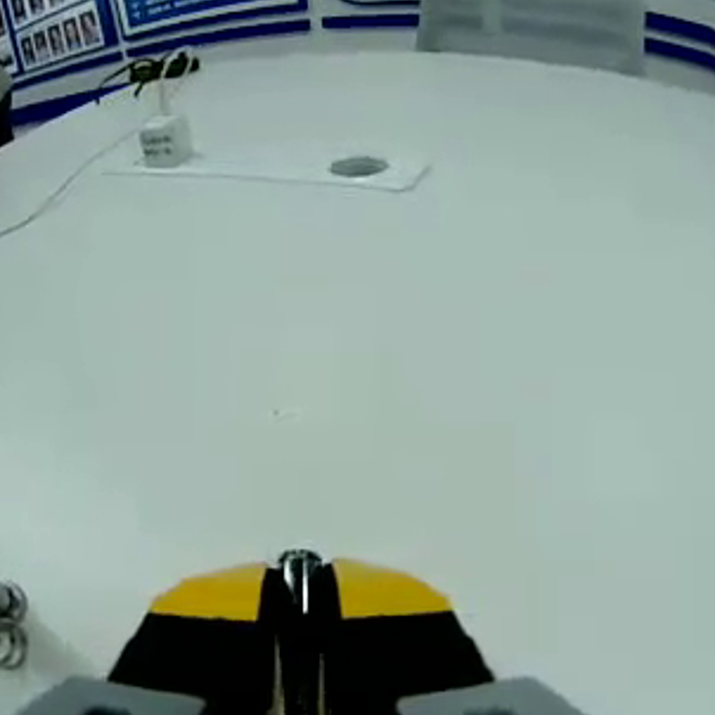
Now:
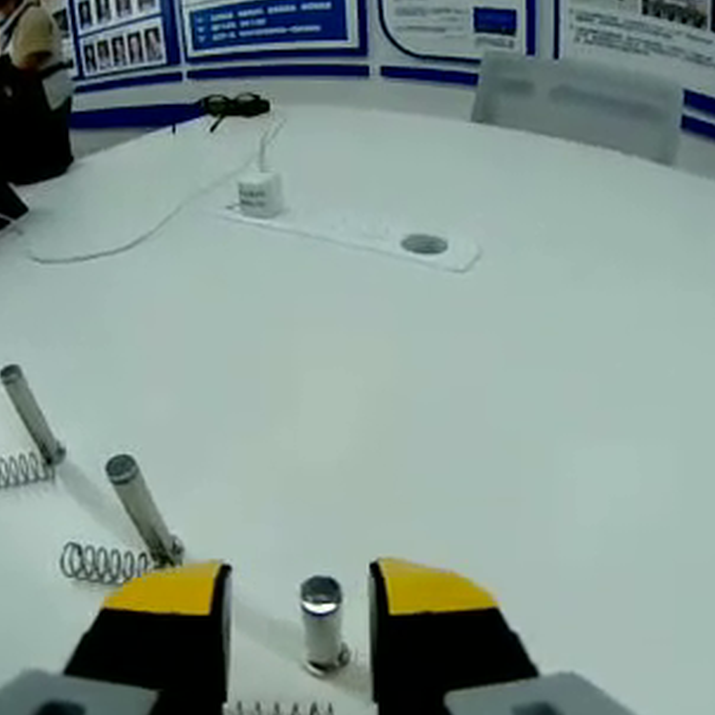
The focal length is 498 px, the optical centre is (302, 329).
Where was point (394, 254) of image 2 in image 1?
[325, 183]
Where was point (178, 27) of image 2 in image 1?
[112, 6]
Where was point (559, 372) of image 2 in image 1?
[547, 302]
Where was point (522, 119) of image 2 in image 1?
[471, 46]
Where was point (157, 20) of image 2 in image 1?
[90, 3]
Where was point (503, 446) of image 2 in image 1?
[477, 416]
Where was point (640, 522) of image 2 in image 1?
[690, 510]
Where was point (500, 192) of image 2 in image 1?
[451, 110]
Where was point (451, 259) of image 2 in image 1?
[391, 179]
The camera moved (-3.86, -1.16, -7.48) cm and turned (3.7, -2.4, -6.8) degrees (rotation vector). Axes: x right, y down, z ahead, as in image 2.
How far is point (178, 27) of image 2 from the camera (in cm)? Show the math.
Same point in image 1: (112, 6)
Lens distortion: too large to triangulate
Depth by eye ~ 253.0 cm
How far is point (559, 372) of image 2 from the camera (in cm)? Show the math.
Same point in image 1: (547, 302)
Lens distortion: too large to triangulate
Depth by eye ~ 26.7 cm
